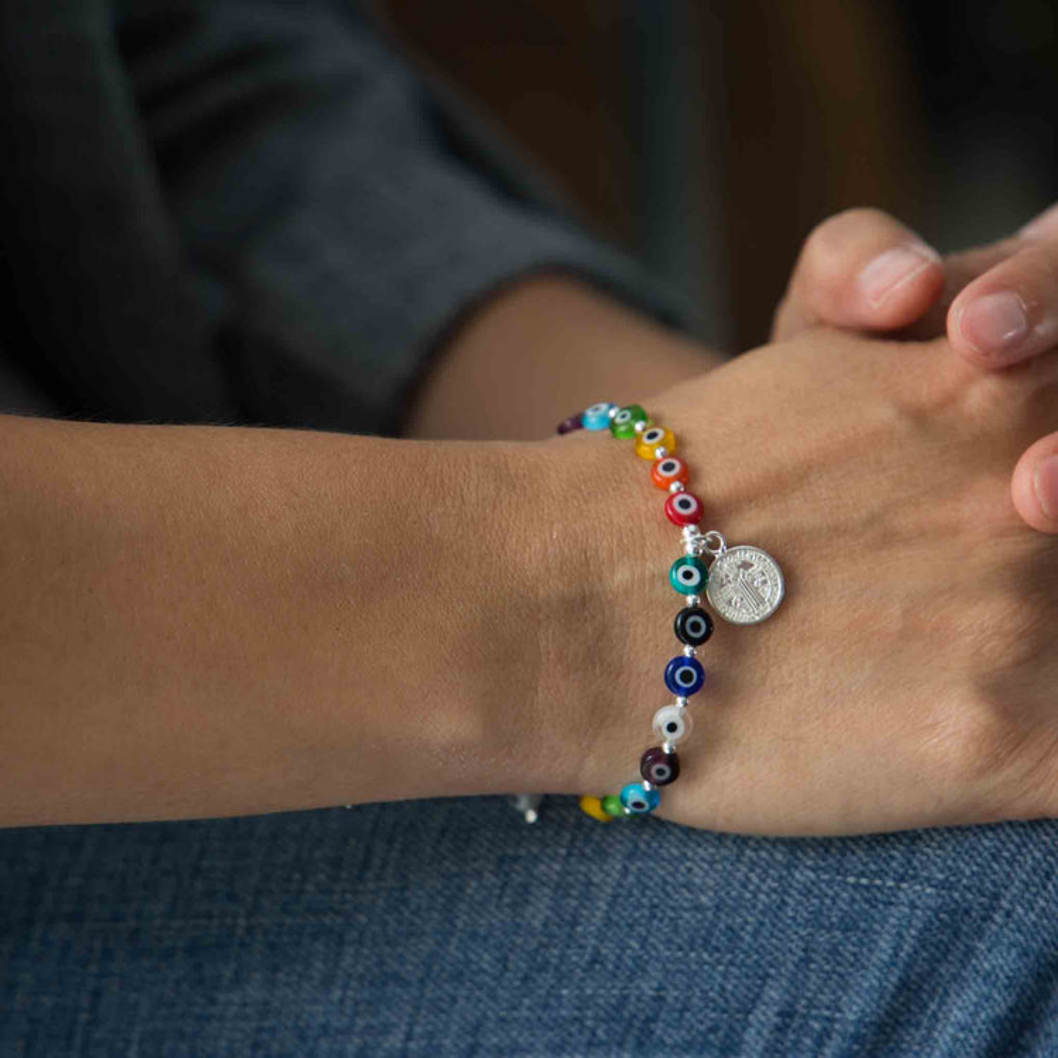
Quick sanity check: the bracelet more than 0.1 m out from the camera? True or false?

True

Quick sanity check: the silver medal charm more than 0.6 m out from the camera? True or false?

False

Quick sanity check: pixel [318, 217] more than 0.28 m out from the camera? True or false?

True

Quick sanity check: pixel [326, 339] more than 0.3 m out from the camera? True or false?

True

